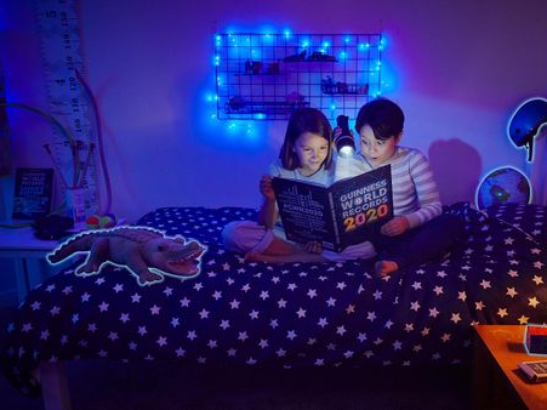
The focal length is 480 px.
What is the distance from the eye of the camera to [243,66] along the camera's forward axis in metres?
2.60

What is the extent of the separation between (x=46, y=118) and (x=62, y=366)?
1458 mm

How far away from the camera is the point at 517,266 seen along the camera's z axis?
1.59 m

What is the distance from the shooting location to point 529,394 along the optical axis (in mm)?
1106

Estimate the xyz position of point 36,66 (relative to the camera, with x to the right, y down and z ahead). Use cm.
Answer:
(-125, -74, 264)

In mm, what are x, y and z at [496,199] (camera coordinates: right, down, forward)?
(1187, -29, 2463)

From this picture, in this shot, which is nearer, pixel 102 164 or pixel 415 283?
pixel 415 283

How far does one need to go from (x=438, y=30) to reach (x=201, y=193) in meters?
1.58

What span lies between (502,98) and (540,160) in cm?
40

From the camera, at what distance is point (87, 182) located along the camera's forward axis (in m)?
2.77

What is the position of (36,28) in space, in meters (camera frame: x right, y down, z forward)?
(-1.23, -0.92, 2.60)

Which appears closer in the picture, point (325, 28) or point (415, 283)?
point (415, 283)

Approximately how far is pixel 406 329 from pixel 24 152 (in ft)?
7.46

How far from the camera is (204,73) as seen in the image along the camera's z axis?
2.61 meters

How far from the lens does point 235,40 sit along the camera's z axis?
8.44ft

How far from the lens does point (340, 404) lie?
1701mm

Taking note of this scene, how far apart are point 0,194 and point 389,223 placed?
2.12 m

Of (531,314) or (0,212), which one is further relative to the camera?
(0,212)

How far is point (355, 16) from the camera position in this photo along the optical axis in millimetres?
2506

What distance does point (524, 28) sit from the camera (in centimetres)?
248

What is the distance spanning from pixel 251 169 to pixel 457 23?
1369 millimetres
